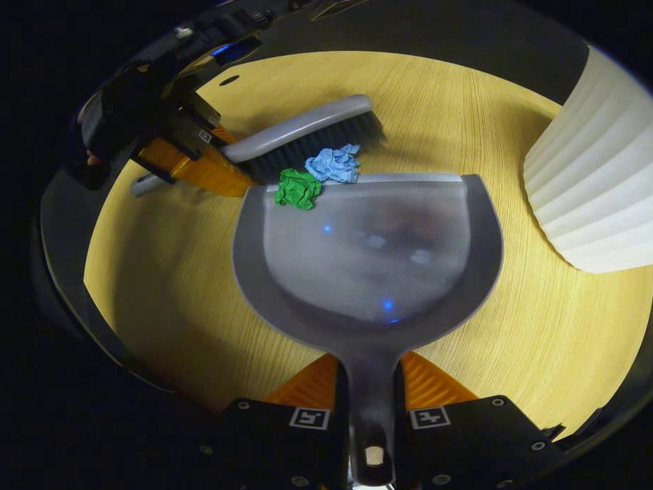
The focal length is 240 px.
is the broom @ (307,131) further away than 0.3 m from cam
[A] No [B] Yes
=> A
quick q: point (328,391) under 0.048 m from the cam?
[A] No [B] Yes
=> A
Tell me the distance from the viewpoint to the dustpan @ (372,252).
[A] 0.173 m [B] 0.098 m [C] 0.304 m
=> A
